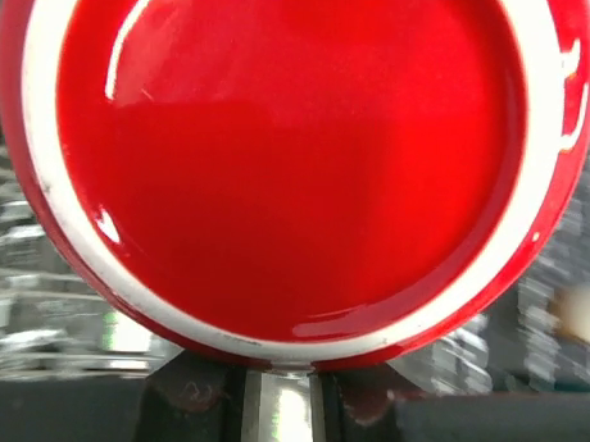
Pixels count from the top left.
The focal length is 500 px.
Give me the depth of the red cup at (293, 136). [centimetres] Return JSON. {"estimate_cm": 7.7}
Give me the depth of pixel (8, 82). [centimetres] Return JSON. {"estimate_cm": 7.3}
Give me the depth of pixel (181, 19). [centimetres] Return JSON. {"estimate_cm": 7.4}
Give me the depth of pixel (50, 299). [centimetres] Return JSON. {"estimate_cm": 37.1}
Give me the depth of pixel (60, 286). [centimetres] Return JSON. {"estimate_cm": 37.6}
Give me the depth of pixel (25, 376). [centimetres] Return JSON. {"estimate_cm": 35.4}
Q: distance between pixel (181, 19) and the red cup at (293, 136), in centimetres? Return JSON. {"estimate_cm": 2.3}
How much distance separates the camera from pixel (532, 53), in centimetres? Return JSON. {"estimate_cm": 7.0}
